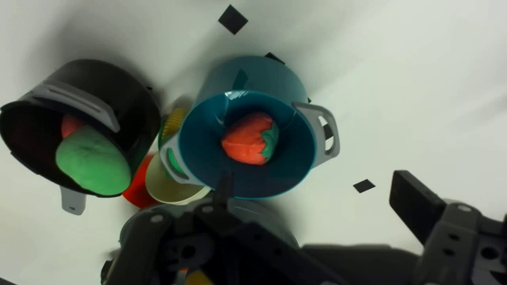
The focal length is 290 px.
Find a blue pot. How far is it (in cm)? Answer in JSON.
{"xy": [252, 84], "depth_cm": 21.9}
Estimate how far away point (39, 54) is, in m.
0.289
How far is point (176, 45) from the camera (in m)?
0.274
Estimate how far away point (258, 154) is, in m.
0.281
